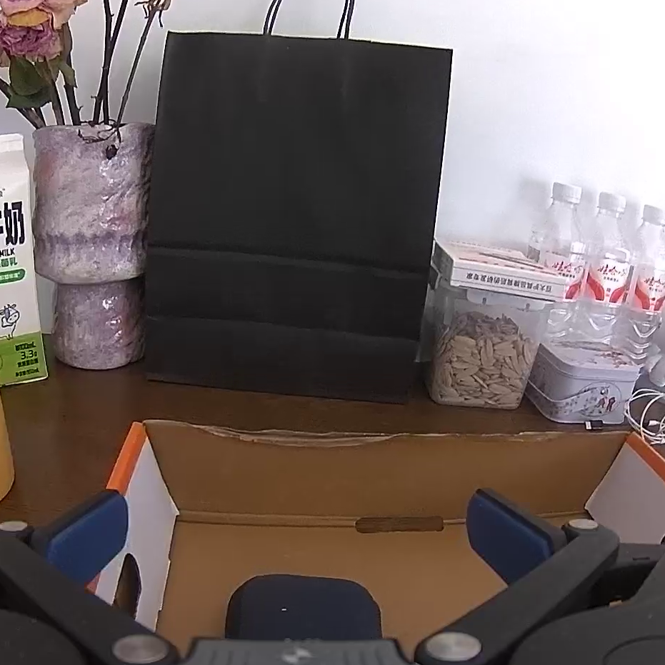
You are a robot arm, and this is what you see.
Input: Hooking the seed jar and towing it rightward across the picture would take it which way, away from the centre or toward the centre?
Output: away from the centre
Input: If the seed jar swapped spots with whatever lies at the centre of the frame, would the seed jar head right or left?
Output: left
